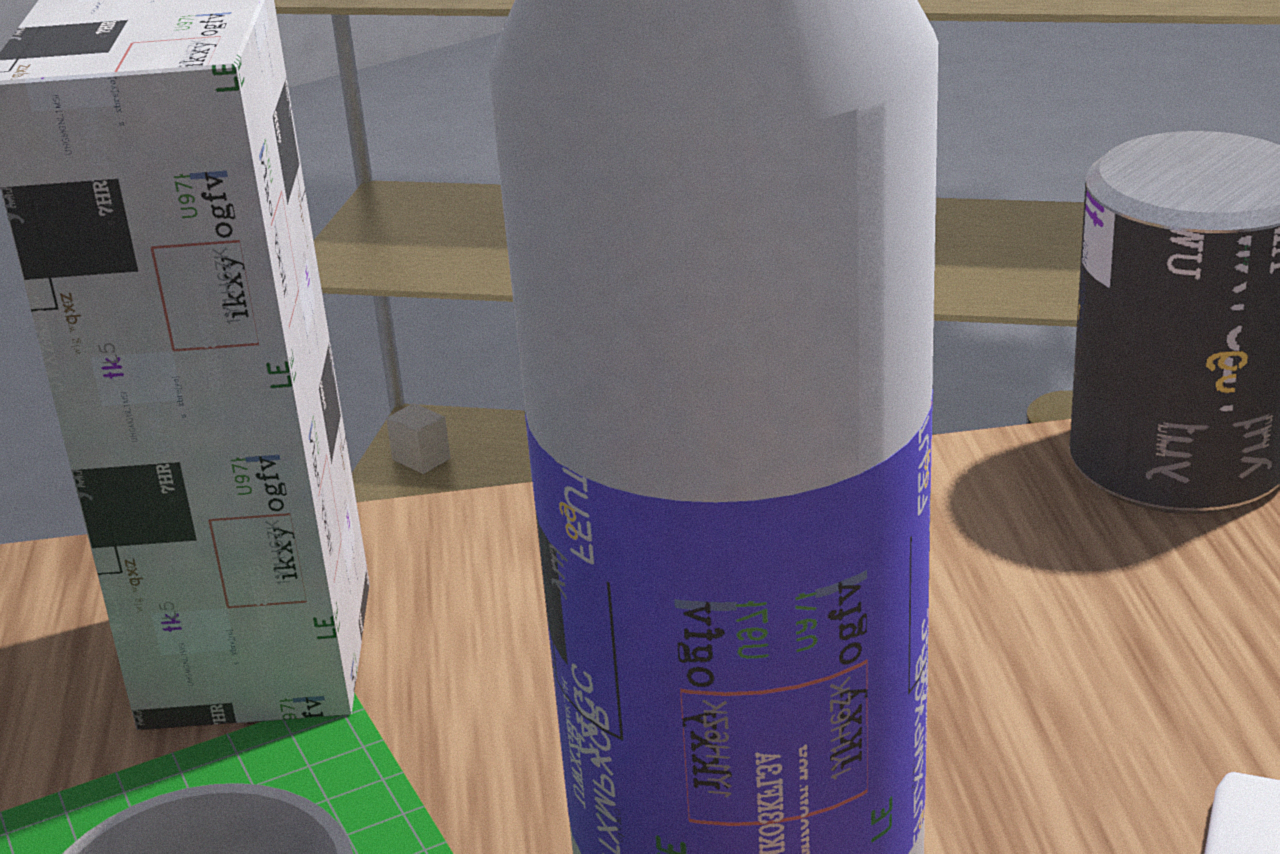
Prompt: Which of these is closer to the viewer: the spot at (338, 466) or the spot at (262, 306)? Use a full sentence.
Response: Comparing how far the spot at (338, 466) and the spot at (262, 306) are from the camera, the nearer is the spot at (262, 306).

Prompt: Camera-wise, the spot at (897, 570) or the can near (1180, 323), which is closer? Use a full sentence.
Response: Of the spot at (897, 570) and the can near (1180, 323), nearest the camera position is the spot at (897, 570).

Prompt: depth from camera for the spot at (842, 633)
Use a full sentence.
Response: The spot at (842, 633) is at a depth of 398 mm.

